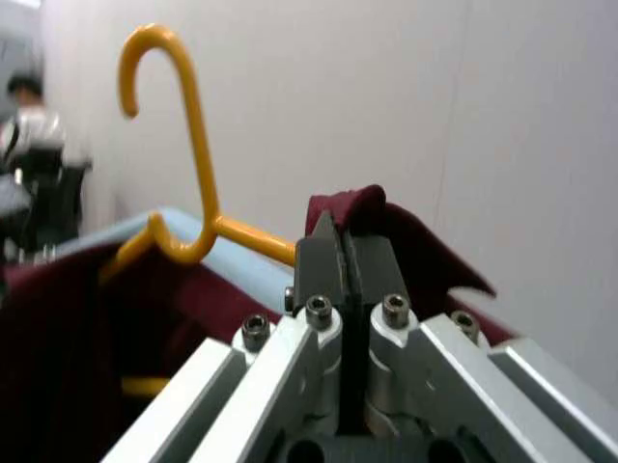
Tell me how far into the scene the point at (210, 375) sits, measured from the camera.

Its depth is about 2.8in.

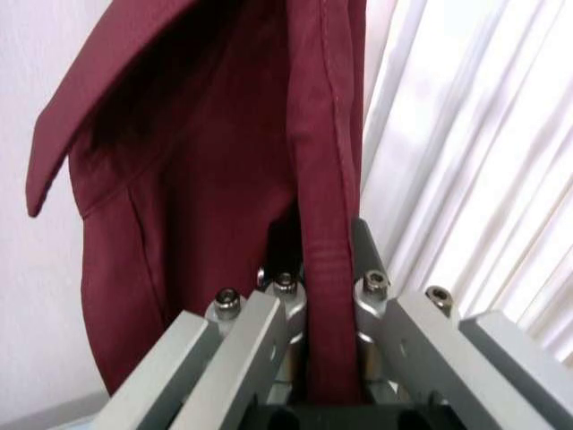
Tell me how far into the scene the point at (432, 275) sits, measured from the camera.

Its depth is about 19.6in.

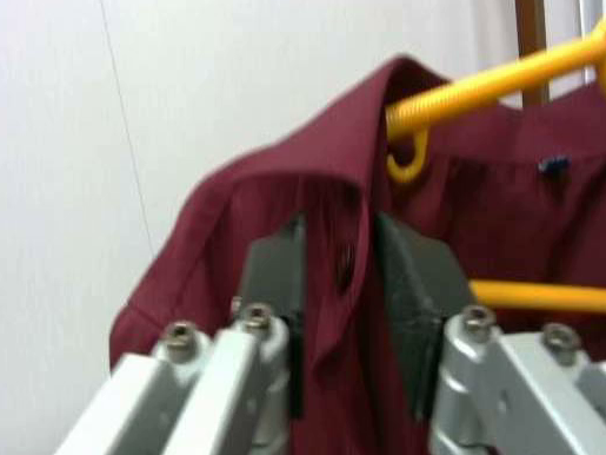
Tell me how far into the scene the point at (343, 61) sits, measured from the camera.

Its depth is about 26.8in.

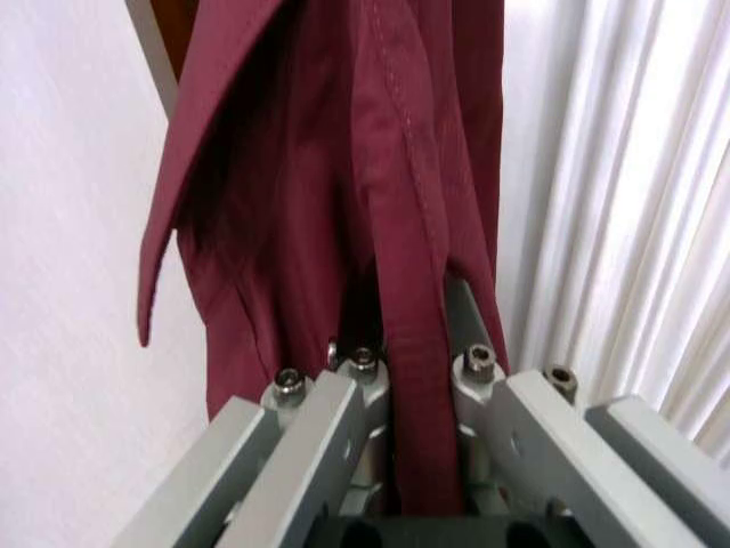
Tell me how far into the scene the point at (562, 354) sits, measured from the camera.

Its depth is about 18.4in.

